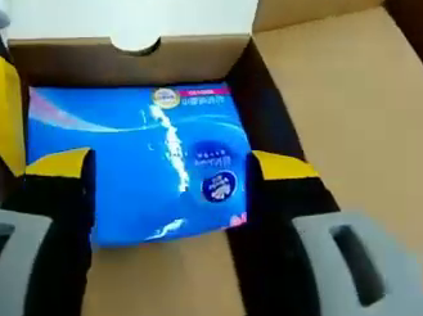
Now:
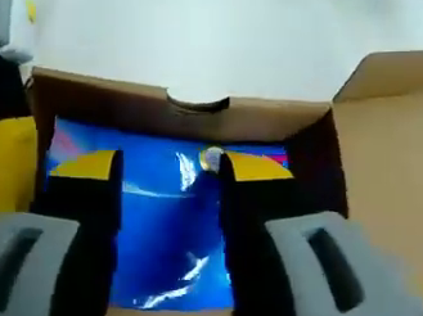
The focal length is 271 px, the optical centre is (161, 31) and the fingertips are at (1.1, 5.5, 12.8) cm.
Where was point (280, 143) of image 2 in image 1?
[223, 79]
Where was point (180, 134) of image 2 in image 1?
[133, 81]
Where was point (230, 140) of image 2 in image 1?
[178, 81]
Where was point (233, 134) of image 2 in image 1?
[176, 72]
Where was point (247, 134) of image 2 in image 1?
[188, 71]
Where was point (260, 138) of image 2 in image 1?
[203, 76]
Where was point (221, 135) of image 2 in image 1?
[167, 75]
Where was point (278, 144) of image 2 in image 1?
[221, 80]
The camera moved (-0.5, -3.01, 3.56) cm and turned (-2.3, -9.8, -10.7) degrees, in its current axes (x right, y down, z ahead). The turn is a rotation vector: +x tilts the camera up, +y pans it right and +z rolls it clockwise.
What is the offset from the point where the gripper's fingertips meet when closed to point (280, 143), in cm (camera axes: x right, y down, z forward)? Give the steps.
In image 1: (223, 79)
Lens distortion: too large to triangulate
Depth ≈ 14.5 cm
Right of the camera ≈ 7.3 cm
Down from the camera ≈ 6.9 cm
Offset = (right, down, depth) - fingertips = (7.3, 6.9, 14.5) - (1.1, 5.5, 12.8) = (6.2, 1.4, 1.7) cm
Between the fingers? no
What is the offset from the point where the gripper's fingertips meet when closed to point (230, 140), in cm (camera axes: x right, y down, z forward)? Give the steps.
In image 1: (178, 81)
Lens distortion: too large to triangulate
Depth ≈ 14.0 cm
Right of the camera ≈ 3.9 cm
Down from the camera ≈ 6.1 cm
Offset = (right, down, depth) - fingertips = (3.9, 6.1, 14.0) - (1.1, 5.5, 12.8) = (2.8, 0.6, 1.2) cm
Between the fingers? maybe
